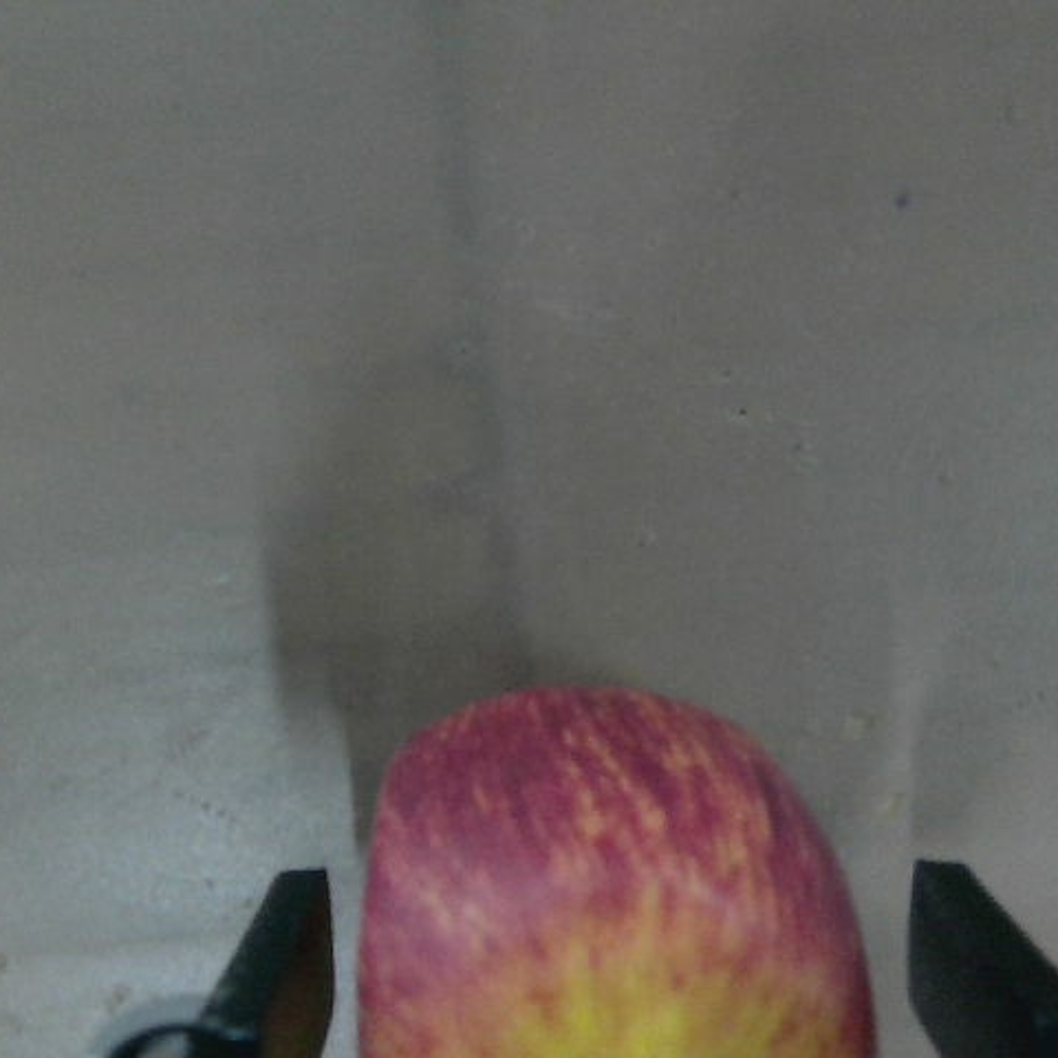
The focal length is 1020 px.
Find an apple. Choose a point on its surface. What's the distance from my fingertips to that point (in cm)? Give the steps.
Where the fingertips would meet: at (616, 900), depth ≈ 16.0 cm
Apple: at (607, 882), depth ≈ 9.9 cm
Ahead = object depth - fingertip depth = 9.9 - 16.0 = -6.1 cm
Right of the fingertips ≈ -0.6 cm
Down from the fingertips ≈ -2.4 cm
Distance = √(ahead² + right² + down²) = √((-6.1)² + (-0.6)² + (-2.4)²) = 6.6 cm
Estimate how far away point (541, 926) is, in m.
0.098
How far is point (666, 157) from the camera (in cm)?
14.2
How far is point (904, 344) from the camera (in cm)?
14.6
